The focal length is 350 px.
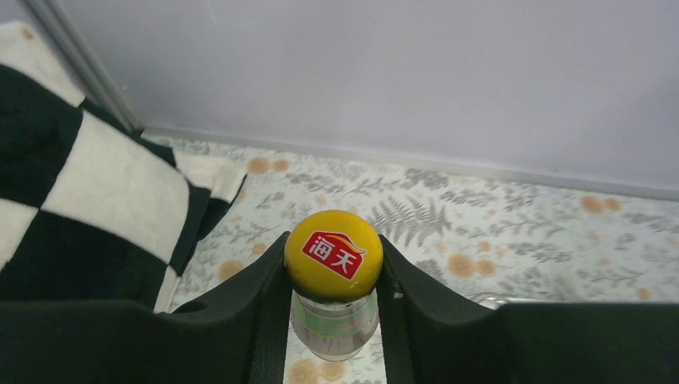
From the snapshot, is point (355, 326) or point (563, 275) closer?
point (355, 326)

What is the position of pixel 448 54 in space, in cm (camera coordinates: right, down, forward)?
(14.6, -19.3, 46.5)

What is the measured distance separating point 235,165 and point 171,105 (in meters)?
0.16

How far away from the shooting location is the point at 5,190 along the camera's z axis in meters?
0.30

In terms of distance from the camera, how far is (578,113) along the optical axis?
525 mm

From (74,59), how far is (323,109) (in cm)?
38.6

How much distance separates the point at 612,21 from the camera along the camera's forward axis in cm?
40.6

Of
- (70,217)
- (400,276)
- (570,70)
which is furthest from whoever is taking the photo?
(570,70)

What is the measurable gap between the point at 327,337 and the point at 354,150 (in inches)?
20.96

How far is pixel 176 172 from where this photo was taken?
19.72 inches

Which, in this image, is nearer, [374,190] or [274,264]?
[274,264]

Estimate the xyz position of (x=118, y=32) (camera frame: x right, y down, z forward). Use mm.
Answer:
(-324, -238, 494)

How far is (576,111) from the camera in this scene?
52.3cm

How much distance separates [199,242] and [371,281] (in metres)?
0.49

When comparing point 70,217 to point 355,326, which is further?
point 70,217

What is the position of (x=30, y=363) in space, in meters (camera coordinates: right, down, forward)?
(-0.027, 0.015, 0.030)

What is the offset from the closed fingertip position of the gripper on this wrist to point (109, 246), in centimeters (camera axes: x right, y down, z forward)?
(-23.9, 3.4, 20.5)

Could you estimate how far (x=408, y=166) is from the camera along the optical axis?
645 mm

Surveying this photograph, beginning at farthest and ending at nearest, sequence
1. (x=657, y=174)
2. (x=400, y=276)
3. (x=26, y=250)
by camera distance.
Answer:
(x=657, y=174), (x=26, y=250), (x=400, y=276)

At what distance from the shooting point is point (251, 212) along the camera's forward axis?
0.58 metres

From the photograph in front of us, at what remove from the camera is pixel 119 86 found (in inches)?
23.17

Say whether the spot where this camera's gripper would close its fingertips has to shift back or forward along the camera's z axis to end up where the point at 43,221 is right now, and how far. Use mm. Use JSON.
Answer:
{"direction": "forward", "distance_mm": 163}

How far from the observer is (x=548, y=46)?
43.9 cm

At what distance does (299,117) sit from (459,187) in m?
0.31

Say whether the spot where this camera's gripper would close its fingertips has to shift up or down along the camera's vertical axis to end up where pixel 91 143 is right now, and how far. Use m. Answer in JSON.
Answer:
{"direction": "up", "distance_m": 0.076}

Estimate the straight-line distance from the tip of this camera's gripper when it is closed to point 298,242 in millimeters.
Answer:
37

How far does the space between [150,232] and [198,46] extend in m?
0.28
